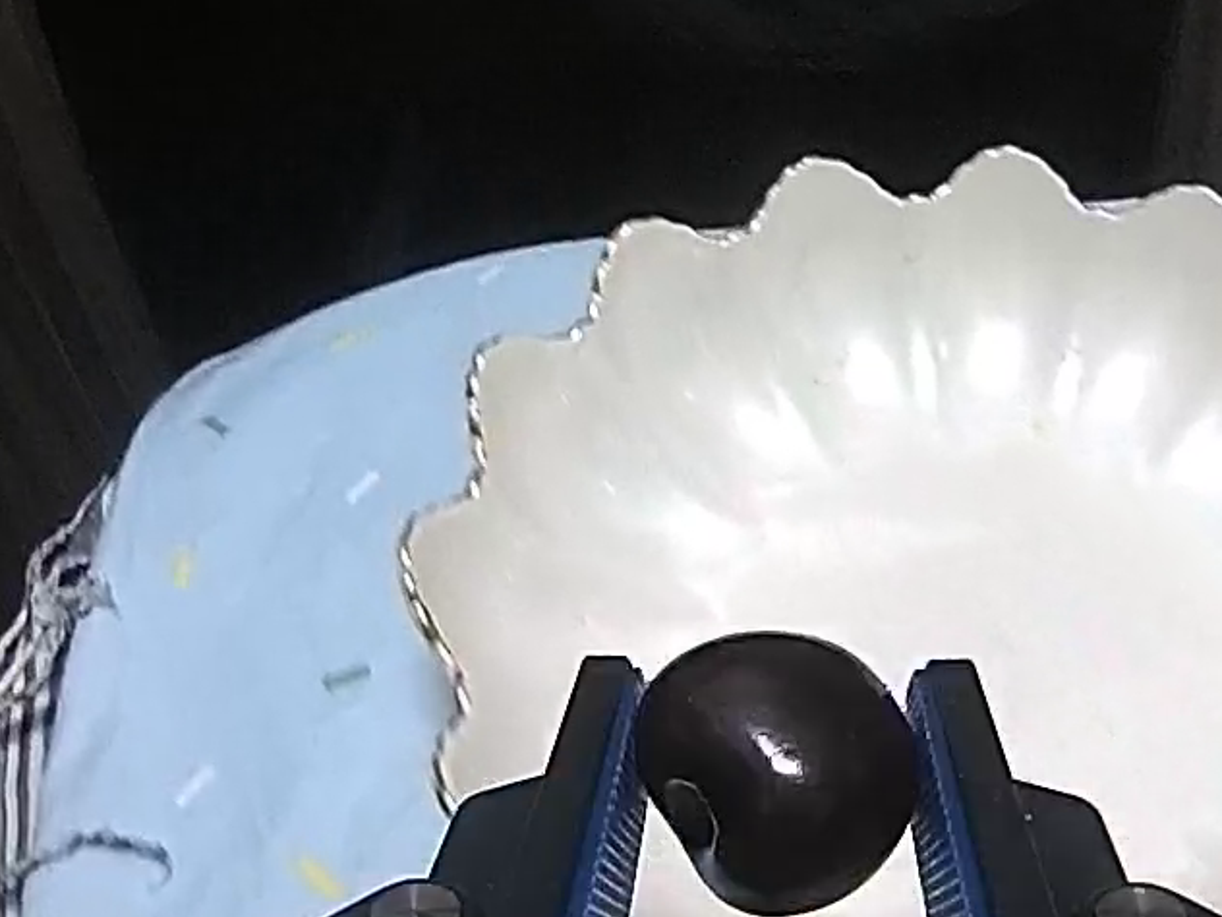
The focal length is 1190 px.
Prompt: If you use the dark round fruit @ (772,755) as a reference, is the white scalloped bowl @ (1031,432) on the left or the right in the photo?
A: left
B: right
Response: B

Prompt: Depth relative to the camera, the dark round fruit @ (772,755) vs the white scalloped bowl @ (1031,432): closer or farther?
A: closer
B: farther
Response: A

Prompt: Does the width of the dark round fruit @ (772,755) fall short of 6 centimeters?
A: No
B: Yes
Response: B

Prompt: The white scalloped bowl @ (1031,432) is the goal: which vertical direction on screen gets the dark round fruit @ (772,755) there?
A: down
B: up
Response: B

